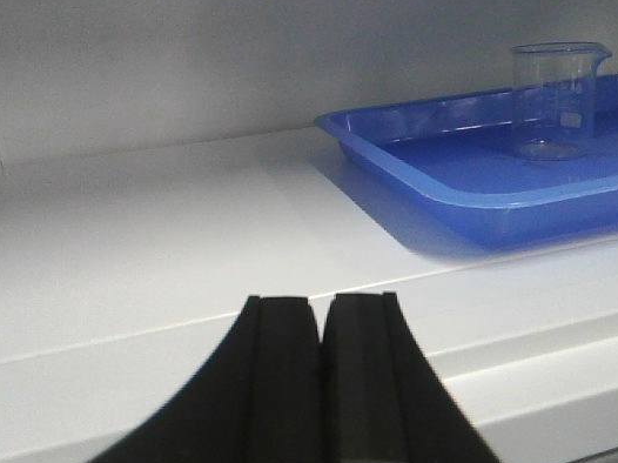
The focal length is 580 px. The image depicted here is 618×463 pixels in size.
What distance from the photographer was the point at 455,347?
0.198m

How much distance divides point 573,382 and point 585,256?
0.086 meters

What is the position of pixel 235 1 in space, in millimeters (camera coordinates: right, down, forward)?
(-69, -215, 529)

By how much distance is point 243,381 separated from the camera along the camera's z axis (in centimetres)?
8.9

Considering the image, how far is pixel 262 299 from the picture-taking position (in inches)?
4.68

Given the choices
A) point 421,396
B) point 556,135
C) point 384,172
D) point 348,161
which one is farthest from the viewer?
point 348,161

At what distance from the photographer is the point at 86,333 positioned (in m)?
0.230

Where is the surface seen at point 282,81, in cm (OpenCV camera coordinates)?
(-2.6, -14.9, 56.6)

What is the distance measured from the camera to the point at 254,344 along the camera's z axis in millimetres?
99

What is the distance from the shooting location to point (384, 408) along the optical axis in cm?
8.3

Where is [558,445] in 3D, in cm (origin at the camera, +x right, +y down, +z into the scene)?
(7.6, 6.5, 18.1)

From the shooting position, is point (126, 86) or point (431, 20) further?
point (431, 20)

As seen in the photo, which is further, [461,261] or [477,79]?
[477,79]

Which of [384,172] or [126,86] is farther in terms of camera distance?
[126,86]

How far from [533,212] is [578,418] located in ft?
0.314

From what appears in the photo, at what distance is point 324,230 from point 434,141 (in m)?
0.194

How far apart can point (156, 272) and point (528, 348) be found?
6.65 inches

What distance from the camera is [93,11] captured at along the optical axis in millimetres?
504

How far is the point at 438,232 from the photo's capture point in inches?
11.44

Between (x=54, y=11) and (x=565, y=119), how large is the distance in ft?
1.392

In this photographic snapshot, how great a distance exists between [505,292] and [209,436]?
179 millimetres

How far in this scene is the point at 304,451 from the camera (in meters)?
0.077

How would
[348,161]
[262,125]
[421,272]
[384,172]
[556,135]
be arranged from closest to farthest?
[421,272]
[384,172]
[556,135]
[348,161]
[262,125]
